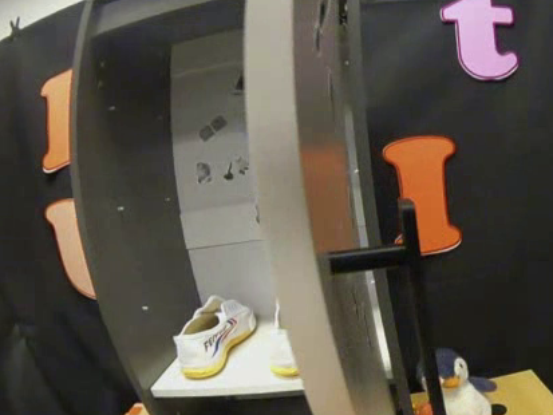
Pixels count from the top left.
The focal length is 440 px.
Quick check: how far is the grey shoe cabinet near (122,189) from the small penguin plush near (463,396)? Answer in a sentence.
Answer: distance from the grey shoe cabinet near (122,189) to the small penguin plush near (463,396) is roughly 69.2 cm
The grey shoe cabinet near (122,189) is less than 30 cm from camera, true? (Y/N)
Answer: N.
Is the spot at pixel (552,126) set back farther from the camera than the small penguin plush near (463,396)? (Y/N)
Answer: Y.
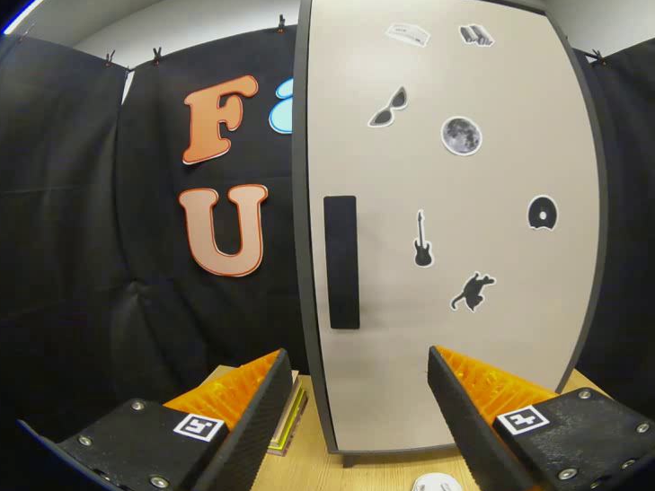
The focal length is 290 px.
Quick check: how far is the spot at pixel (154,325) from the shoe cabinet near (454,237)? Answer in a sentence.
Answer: distance from the spot at pixel (154,325) to the shoe cabinet near (454,237) is roughly 103.5 cm
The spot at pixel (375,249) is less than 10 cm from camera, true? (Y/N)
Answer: N.
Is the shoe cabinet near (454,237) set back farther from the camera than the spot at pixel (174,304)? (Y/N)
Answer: N.
